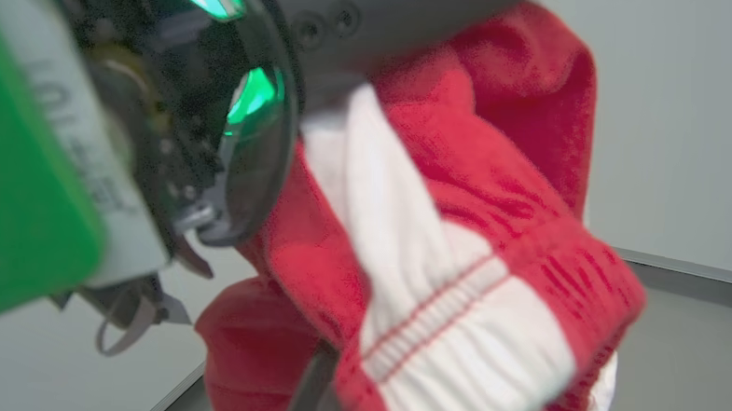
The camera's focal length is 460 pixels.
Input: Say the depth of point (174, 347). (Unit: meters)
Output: Around 0.611 m.
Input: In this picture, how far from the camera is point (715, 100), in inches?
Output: Around 20.2 in.
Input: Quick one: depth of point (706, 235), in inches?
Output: Around 23.2 in.
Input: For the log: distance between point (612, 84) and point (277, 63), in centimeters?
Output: Around 59.7 cm.
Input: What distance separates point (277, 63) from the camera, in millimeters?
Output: Around 78 mm.
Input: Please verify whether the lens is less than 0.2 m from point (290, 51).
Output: Yes.
